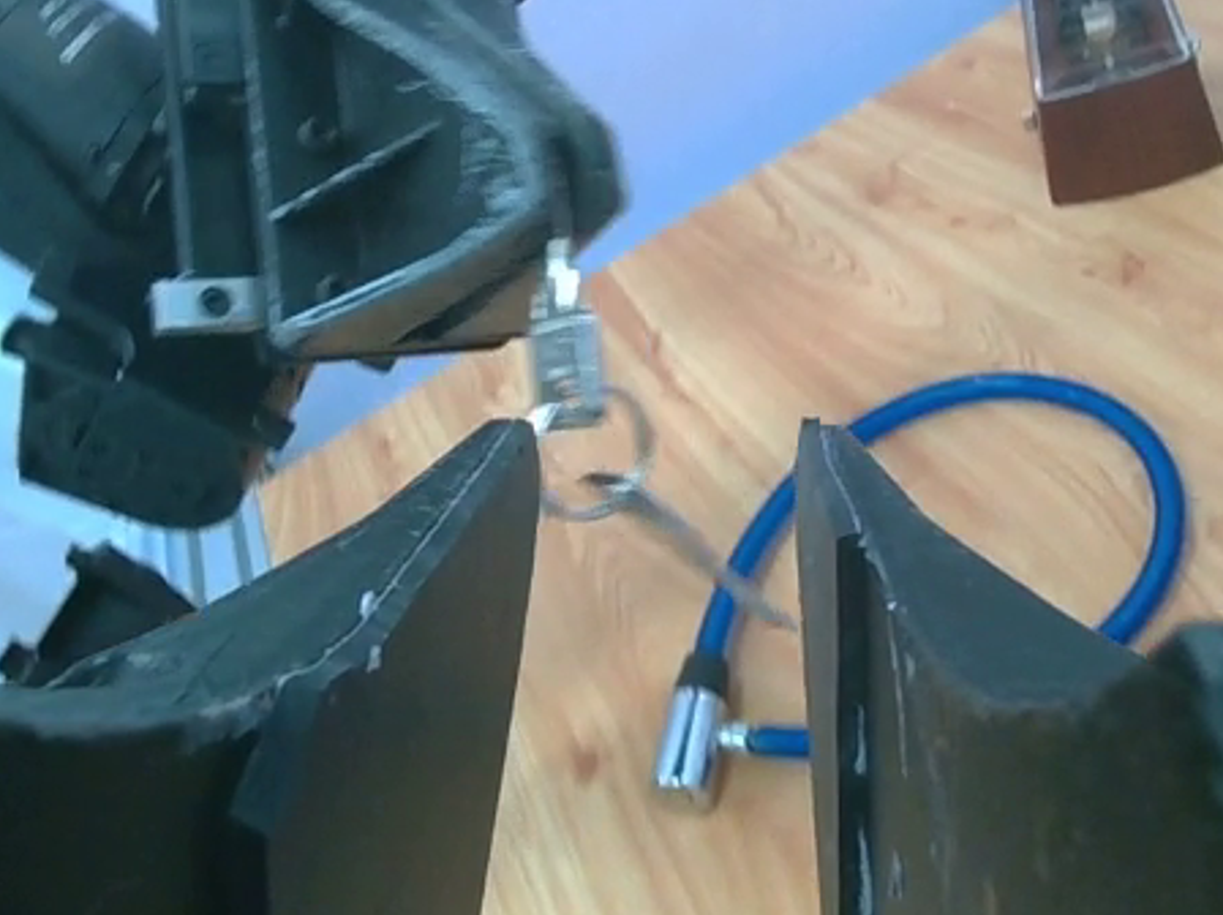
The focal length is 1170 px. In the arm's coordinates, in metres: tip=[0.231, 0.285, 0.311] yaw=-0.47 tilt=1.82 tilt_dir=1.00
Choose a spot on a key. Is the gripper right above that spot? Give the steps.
Key: pixel (682, 526)
Going straight down, the gripper lands: below the image
Gap right in the image ≈ -0.113 m
Gap up in the image ≈ 0.278 m
Image right, in the arm's axes = (cos(yaw), sin(yaw)) = (cos(-0.47), sin(-0.47)) = (0.892, -0.453)
Image up, in the arm's axes = (-sin(yaw), cos(yaw)) = (0.453, 0.892)
Move = gap right × image right + gap up × image up = -0.113 × (0.892, -0.453) + 0.278 × (0.453, 0.892) = (0.025, 0.299) m
Goal = tip + move = (0.231, 0.285) + (0.025, 0.299) = (0.256, 0.584) m
Distance to move = √(0.025² + 0.299²) = 0.300 m
Lined up (within 0.02 m)? 0.300 ≥ 0.02, so no
